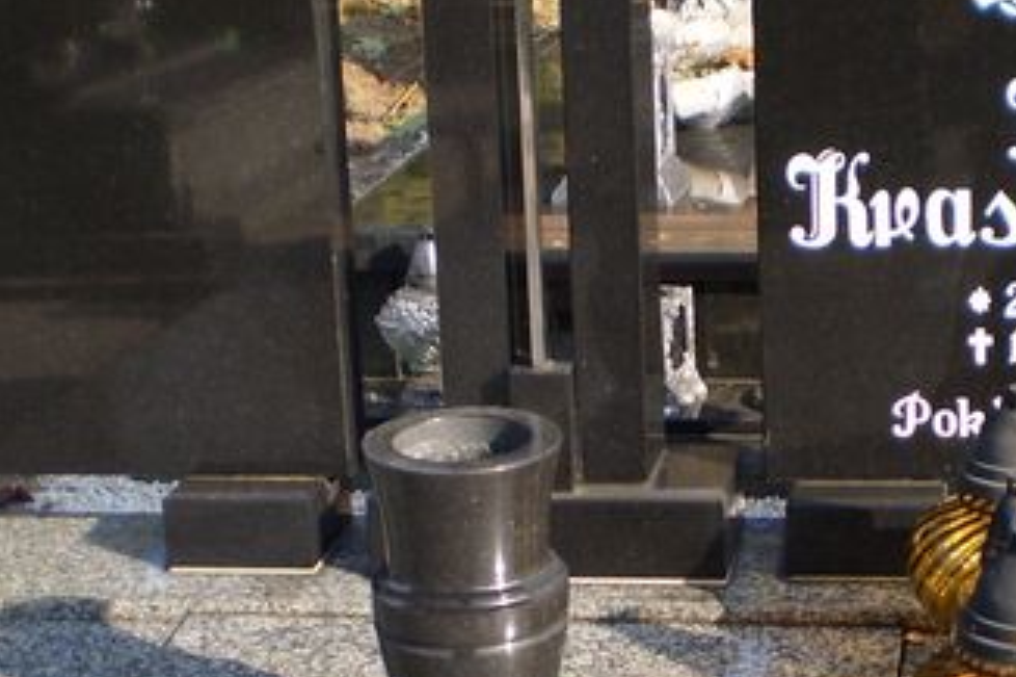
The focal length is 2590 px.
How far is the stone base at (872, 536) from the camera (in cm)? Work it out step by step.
Endpoints: (786, 496), (943, 496)
Physical size ≈ 16.9 cm
Size in the image = 943 − 786 = 157 px
Distance = focal length × physical size / size in the image = 2590 × 16.9 / 157 = 278.8 cm
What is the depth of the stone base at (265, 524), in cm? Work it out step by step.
Endpoints: (162, 523), (344, 523)
Physical size ≈ 19.8 cm
Size in the image = 344 − 162 = 182 px
Distance = focal length × physical size / size in the image = 2590 × 19.8 / 182 = 281.8 cm
